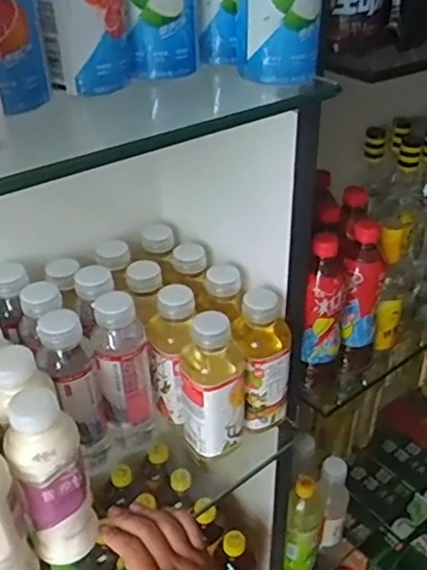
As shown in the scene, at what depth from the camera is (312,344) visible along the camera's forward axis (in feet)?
2.438

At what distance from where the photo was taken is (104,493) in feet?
3.330

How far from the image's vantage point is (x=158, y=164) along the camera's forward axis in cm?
77.2

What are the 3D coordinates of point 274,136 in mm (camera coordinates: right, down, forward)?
(65, -157, 635)

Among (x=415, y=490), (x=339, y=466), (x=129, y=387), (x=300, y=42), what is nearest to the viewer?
(x=300, y=42)

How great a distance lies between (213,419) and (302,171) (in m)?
0.281

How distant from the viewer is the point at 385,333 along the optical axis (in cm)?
82.5

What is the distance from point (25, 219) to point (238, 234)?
0.266 meters

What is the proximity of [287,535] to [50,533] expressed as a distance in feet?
1.648

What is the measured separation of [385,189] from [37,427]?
0.768m

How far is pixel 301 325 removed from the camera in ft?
2.448

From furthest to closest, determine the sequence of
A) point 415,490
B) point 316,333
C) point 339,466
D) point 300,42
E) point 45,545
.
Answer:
point 415,490
point 339,466
point 316,333
point 45,545
point 300,42

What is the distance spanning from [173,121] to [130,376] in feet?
0.904

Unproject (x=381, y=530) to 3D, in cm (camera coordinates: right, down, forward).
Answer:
(37.1, 54.2, 129.8)

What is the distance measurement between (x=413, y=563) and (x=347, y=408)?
1.719 ft

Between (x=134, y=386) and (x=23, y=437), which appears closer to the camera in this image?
(x=23, y=437)

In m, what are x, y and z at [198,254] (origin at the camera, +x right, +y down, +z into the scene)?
(-0.017, -0.037, 0.741)

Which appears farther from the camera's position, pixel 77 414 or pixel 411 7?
pixel 77 414

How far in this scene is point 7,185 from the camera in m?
0.380

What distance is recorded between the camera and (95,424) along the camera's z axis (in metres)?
0.656

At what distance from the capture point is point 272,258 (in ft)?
2.448

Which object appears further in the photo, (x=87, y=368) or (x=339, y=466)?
(x=339, y=466)

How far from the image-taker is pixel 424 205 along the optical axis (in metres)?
1.025
